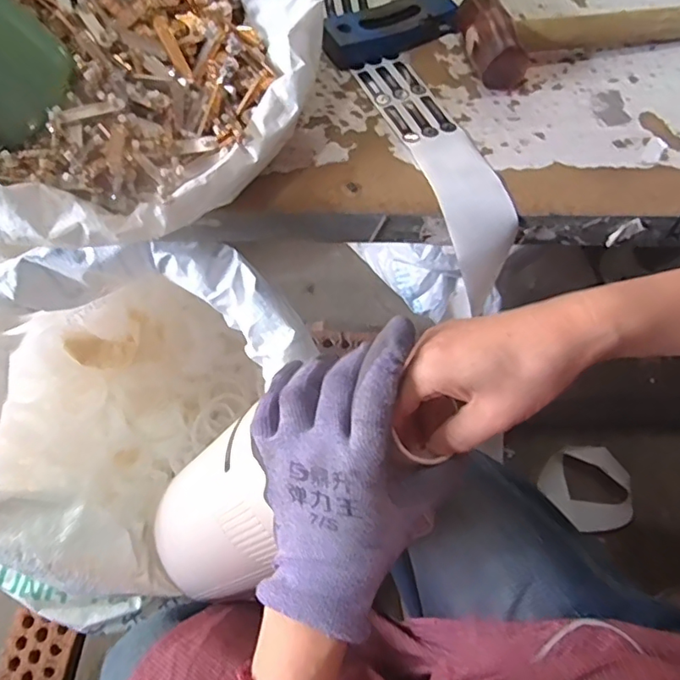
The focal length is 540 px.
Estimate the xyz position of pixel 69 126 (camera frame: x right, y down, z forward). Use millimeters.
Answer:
(-206, -162, 411)

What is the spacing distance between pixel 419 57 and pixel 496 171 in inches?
6.67

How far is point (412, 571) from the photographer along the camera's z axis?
0.50 metres

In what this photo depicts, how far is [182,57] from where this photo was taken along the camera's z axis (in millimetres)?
448

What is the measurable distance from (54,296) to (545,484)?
2.733 feet

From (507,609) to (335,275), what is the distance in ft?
3.05

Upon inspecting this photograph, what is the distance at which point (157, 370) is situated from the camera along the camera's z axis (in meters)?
0.62

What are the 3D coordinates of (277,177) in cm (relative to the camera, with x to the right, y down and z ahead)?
(-5.4, -14.1, 47.2)

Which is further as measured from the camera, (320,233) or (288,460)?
(320,233)

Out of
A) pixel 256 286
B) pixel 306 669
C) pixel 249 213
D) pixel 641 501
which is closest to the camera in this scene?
pixel 306 669

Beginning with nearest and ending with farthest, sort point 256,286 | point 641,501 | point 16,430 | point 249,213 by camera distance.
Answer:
point 249,213 → point 256,286 → point 16,430 → point 641,501

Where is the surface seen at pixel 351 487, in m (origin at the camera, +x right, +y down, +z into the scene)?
(0.006, 0.072, 0.260)

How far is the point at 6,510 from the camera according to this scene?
0.45m

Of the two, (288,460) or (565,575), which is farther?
(565,575)

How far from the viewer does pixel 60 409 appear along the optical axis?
2.021 ft

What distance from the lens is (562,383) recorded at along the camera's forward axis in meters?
0.26

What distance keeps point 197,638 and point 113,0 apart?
55.0cm

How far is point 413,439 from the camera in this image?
314mm

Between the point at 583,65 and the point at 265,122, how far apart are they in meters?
0.34

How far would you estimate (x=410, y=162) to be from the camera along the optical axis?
0.48 m

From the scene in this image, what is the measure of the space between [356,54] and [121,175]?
279mm

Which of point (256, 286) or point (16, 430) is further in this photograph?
point (16, 430)

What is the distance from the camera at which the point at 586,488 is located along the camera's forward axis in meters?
0.92
